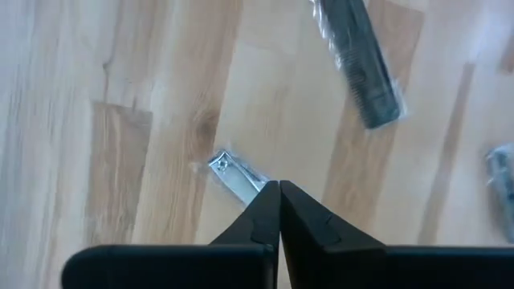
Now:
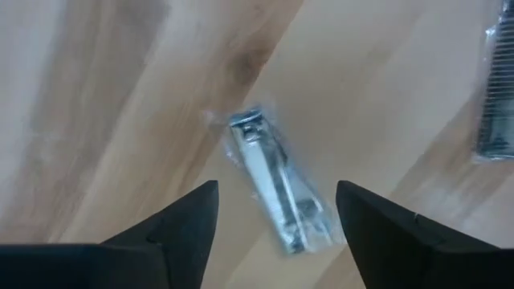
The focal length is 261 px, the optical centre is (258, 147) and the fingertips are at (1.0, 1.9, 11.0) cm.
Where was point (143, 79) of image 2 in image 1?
[148, 157]
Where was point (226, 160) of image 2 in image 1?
[215, 189]
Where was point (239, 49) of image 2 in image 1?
[200, 120]
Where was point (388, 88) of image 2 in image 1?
[296, 111]
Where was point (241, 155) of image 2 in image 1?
[222, 181]
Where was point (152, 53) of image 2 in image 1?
[150, 141]
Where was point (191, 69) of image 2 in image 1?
[175, 142]
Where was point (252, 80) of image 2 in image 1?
[213, 135]
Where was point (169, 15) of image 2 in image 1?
[153, 117]
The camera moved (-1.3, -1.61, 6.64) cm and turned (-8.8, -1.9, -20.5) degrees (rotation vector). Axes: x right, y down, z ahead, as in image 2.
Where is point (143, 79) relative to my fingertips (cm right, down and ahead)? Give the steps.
In image 1: (148, 157)
Lens distortion: small
Without the rotation = (148, 157) rotated by (8.8, 1.9, 20.5) degrees = (167, 80)
Shift in x = 167 - 143 = 24 px
Pixels from centre = 167 - 258 = -91 px
Depth = (focal length * move right - pixels from centre * move ahead) / shift = (261 * (-1.3) - (-91) * 6.64) / 24 = (-339.3 - (-604.24)) / 24 = 264.94 / 24 = 11.0 cm
Right of the camera = (x - centre x) * depth / focal length = (143 - 258) * 11.0 / 261 = -4.8 cm
Down from the camera = (y - centre y) * depth / focal length = (79 - 147) * 11.0 / 261 = -2.9 cm
From the fingertips = (right, down, depth) - fingertips = (-4.8, -2.9, 11.0) - (1.0, 1.9, 11.0) = (-5.8, -4.8, 0.0) cm
Between the fingers? no
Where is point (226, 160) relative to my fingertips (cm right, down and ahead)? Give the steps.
In image 1: (215, 189)
Lens distortion: small
Without the rotation = (215, 189) rotated by (8.8, 1.9, 20.5) degrees = (219, 133)
Shift in y = 133 - 160 = -27 px
Pixels from centre = 133 - 147 = -14 px
Depth = (focal length * move down - pixels from centre * move ahead) / shift = (261 * (-1.61) - (-14) * 6.64) / (-27) = (-420.21 - (-92.96)) / (-27) = -327.25 / (-27) = 12.1 cm
Right of the camera = (x - centre x) * depth / focal length = (226 - 258) * 12.1 / 261 = -1.5 cm
Down from the camera = (y - centre y) * depth / focal length = (160 - 147) * 12.1 / 261 = 0.6 cm
From the fingertips = (right, down, depth) - fingertips = (-1.5, 0.6, 12.1) - (1.0, 1.9, 11.0) = (-2.5, -1.3, 1.1) cm
Between the fingers? maybe
